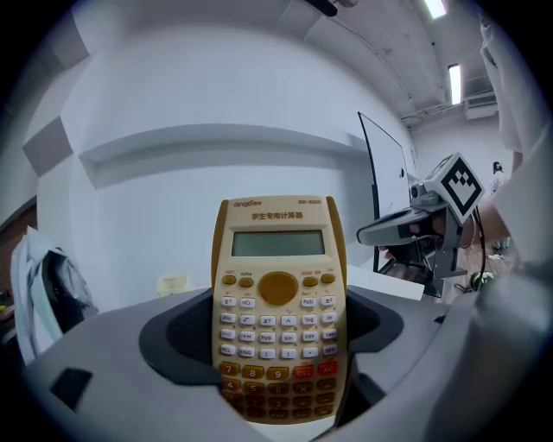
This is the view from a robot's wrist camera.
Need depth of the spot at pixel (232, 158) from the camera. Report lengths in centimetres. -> The spot at pixel (232, 158) sits about 67.0 cm away.
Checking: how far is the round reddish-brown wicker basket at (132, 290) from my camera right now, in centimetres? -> I can't find the round reddish-brown wicker basket in this picture.
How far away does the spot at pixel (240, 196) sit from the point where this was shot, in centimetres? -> Maybe 69.5 cm.
